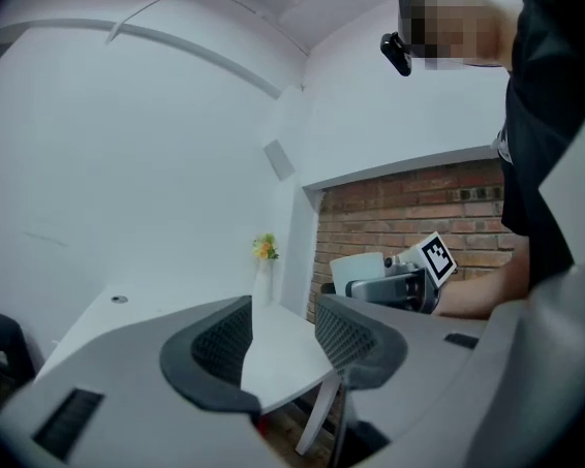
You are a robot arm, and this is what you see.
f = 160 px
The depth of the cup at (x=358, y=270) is 19.6 cm.
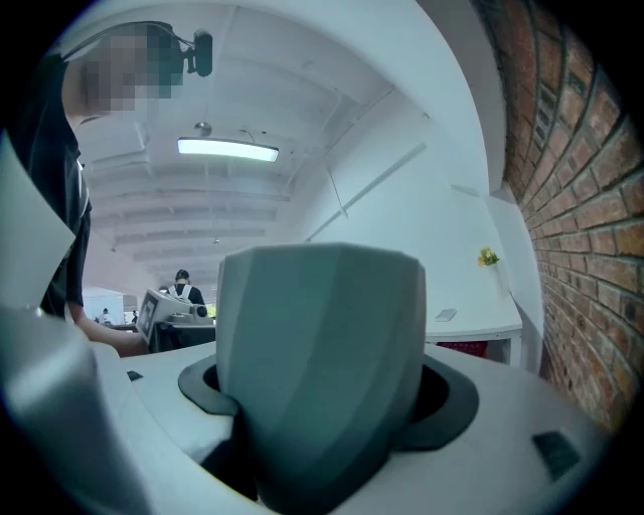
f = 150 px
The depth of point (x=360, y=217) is 180.8 cm.
